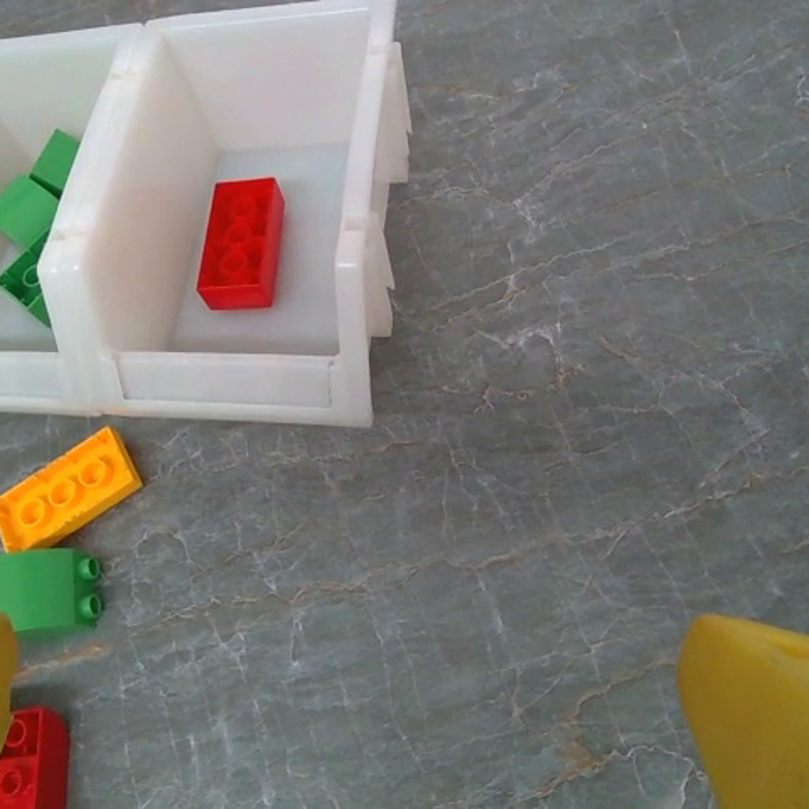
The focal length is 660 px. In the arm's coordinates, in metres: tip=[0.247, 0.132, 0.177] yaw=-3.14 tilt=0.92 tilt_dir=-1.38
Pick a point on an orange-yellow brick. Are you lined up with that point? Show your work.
Orange-yellow brick: pixel (95, 476)
Going straight down, the gripper lands at: (457, 687)
Error right in the image ≈ -0.153 m
Error up in the image ≈ 0.087 m
Image right, in the arm's axes = (cos(yaw), sin(yaw)) = (cos(-3.14), sin(-3.14)) = (-1.000, -0.002)
Image up, in the arm's axes = (-sin(yaw), cos(yaw)) = (0.002, -1.000)
Move = error right × image right + error up × image up = -0.153 × (-1.000, -0.002) + 0.087 × (0.002, -1.000) = (0.153, -0.087) m
Goal = tip + move = (0.247, 0.132) + (0.153, -0.087) = (0.400, 0.045) m
Distance to move = √(0.153² + (-0.087)²) = 0.176 m
Lined up (within 0.02 m)? 0.176 ≥ 0.02, so no
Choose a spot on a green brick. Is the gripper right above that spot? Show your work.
Green brick: pixel (46, 589)
Going straight down, the gripper lands at: (457, 687)
Error right in the image ≈ -0.158 m
Error up in the image ≈ 0.036 m
Image right, in the arm's axes = (cos(yaw), sin(yaw)) = (cos(-3.14), sin(-3.14)) = (-1.000, -0.002)
Image up, in the arm's axes = (-sin(yaw), cos(yaw)) = (0.002, -1.000)
Move = error right × image right + error up × image up = -0.158 × (-1.000, -0.002) + 0.036 × (0.002, -1.000) = (0.158, -0.036) m
Goal = tip + move = (0.247, 0.132) + (0.158, -0.036) = (0.405, 0.096) m
Distance to move = √(0.158² + (-0.036)²) = 0.162 m
Lined up (within 0.02 m)? 0.162 ≥ 0.02, so no
